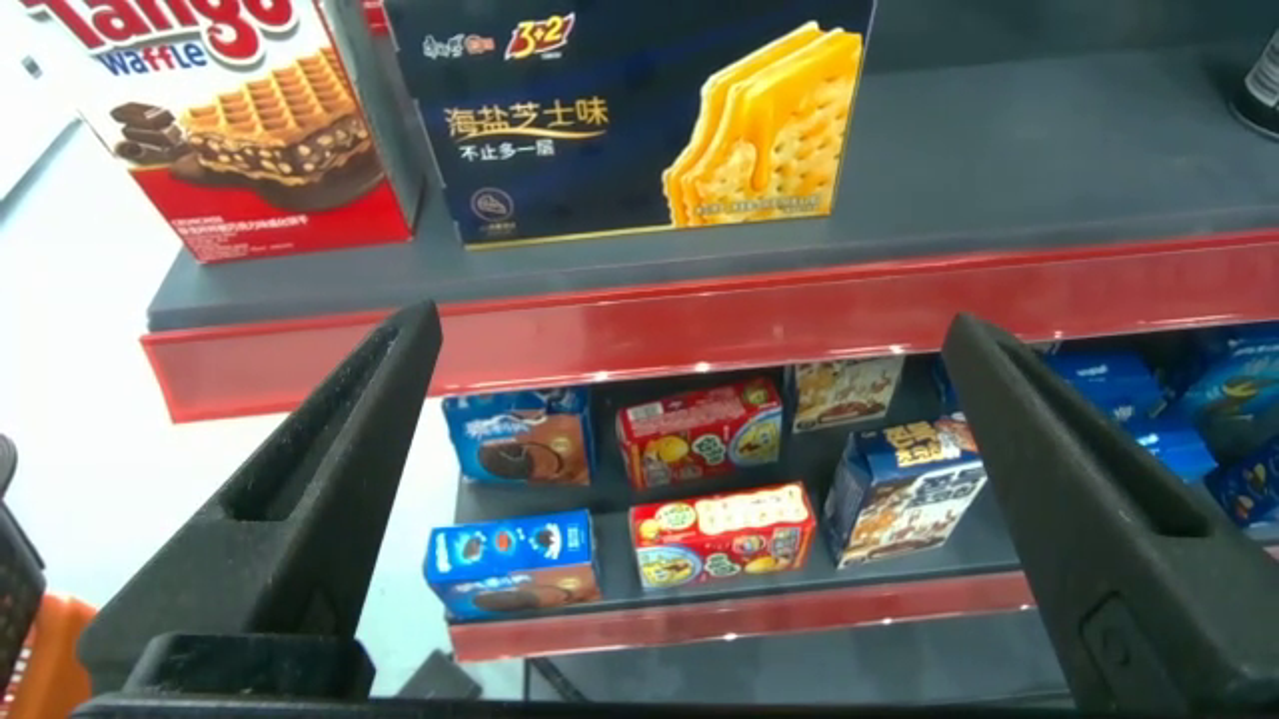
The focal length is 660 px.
So how long's the blue biscuit box seen at 508,566?
[a] 24.5 centimetres
[b] 12.6 centimetres
Answer:
b
Distance of the blue biscuit box seen at 508,566 from the lens?
[a] 90.5 centimetres
[b] 49.4 centimetres
Answer:
b
